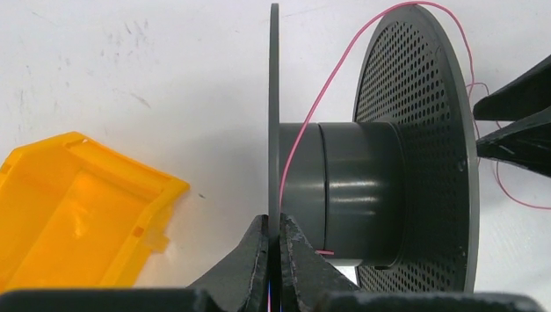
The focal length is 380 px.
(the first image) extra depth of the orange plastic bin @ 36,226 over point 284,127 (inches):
6
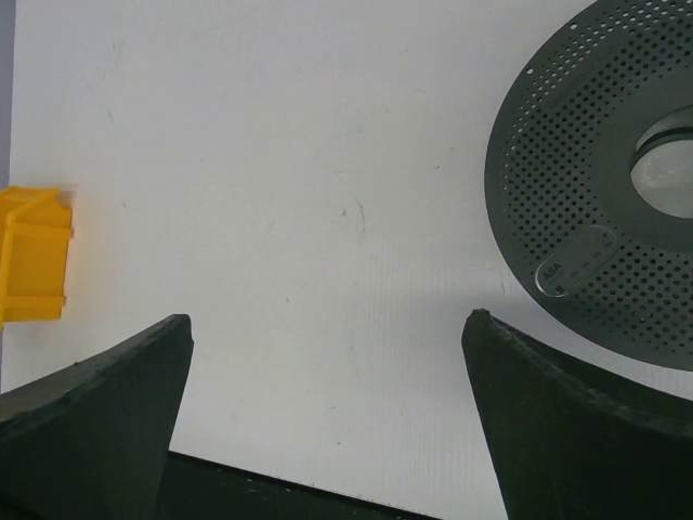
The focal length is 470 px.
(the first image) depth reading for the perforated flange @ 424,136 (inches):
6
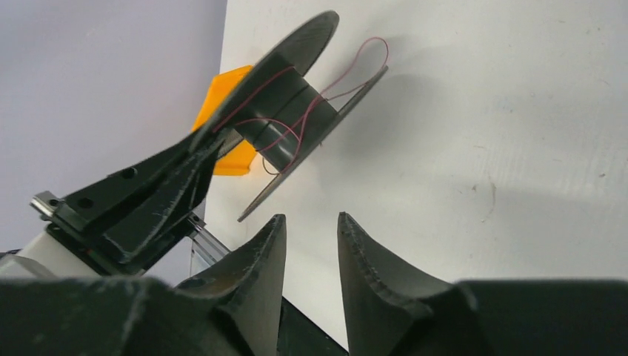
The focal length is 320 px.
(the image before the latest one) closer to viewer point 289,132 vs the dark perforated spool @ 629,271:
dark perforated spool @ 629,271
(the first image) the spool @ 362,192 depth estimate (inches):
7
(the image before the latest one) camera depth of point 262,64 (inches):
18
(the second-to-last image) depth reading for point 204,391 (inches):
18
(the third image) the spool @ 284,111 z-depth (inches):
10
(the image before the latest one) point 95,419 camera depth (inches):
3
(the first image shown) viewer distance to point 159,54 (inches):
16
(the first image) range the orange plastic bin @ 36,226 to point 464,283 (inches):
14
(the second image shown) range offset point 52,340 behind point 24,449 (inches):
21
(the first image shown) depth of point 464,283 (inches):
5
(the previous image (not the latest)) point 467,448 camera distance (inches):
13
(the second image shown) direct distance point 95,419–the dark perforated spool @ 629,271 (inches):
9
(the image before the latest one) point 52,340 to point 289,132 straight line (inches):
18
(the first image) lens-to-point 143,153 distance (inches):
15
